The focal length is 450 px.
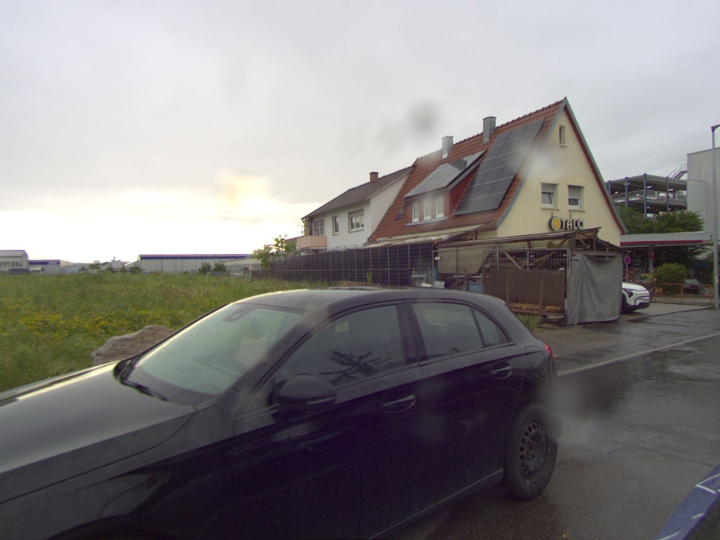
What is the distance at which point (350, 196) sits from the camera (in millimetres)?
34751

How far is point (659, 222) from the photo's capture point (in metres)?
58.4

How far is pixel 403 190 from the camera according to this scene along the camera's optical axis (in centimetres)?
3045

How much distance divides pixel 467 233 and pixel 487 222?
1.13 metres

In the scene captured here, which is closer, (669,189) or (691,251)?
(691,251)

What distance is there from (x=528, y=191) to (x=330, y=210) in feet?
60.5

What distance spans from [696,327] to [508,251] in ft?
17.9

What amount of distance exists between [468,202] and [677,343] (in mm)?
12988

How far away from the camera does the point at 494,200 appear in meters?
20.4

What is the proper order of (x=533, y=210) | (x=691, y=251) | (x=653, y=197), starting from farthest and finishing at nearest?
(x=653, y=197)
(x=691, y=251)
(x=533, y=210)

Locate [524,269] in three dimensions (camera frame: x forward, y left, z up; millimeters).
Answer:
(13828, -5066, 18)

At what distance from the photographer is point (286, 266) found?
35.5 m

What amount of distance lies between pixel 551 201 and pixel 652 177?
55.3 m

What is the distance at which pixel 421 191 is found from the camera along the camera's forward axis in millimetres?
25475

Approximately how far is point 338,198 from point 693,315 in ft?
93.6

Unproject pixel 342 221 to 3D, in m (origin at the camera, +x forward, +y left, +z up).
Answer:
(33.89, 1.33, 3.53)

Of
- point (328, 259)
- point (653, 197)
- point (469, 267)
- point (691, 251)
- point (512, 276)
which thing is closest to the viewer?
point (512, 276)

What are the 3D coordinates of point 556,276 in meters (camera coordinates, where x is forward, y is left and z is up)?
(12.85, -5.60, -0.18)

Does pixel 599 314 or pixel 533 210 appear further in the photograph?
pixel 533 210

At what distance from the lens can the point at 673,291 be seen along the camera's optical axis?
35.4 meters

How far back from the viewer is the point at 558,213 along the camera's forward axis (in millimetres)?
20950

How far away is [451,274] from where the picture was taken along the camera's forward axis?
57.4 feet

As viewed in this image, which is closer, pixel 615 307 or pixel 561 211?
pixel 615 307
